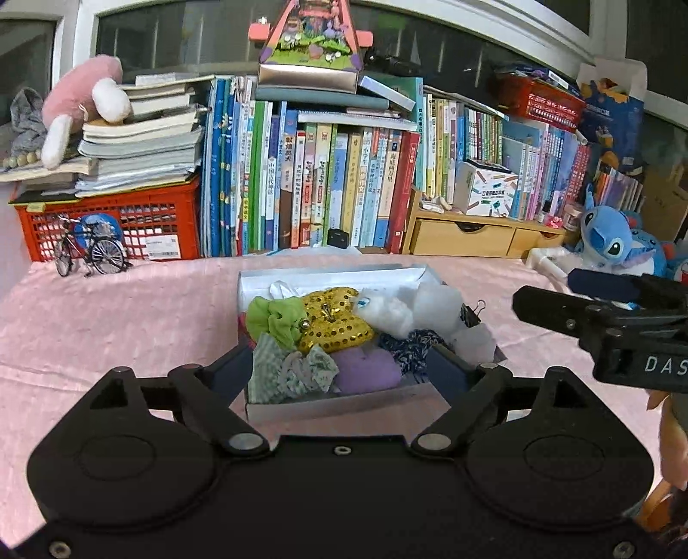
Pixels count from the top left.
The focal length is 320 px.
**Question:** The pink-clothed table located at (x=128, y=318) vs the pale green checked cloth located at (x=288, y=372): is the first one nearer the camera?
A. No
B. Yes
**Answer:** A

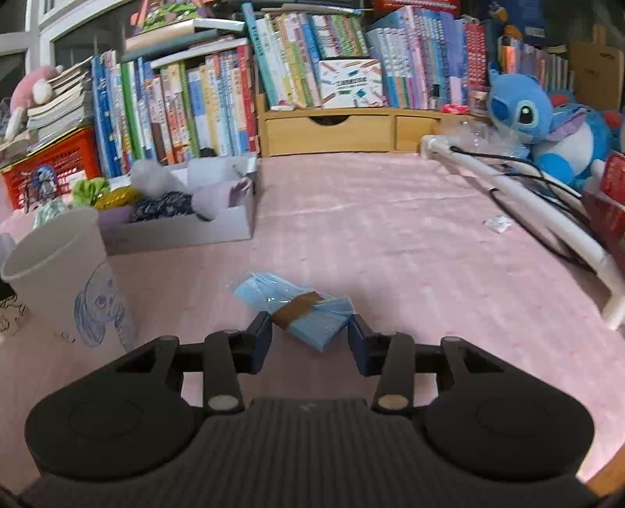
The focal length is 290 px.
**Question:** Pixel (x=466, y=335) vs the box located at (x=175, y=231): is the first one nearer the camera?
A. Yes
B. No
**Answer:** A

